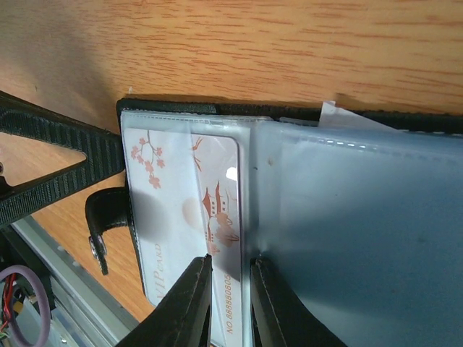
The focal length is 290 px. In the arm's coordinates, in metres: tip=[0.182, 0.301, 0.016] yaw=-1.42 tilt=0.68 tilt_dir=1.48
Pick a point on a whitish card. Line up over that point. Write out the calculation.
Whitish card: at (173, 210)
Spot straight below the gripper: (234, 269)
Gap right in the picture: about -0.028 m
Gap up in the picture: about 0.014 m
Picture right, in the arm's axes = (cos(yaw), sin(yaw)) = (cos(-1.42), sin(-1.42)) = (0.150, -0.989)
Picture up, in the arm's axes = (-sin(yaw), cos(yaw)) = (0.989, 0.150)
Move = gap right * picture right + gap up * picture up = -0.028 * (0.150, -0.989) + 0.014 * (0.989, 0.150) = (0.010, 0.030) m
New position = tip + move = (0.182, 0.301) + (0.010, 0.030) = (0.192, 0.331) m
Length of the move = sqrt(0.010^2 + 0.030^2) = 0.032 m
Lined up already (within 0.02 m)? 0.032 >= 0.02, so no
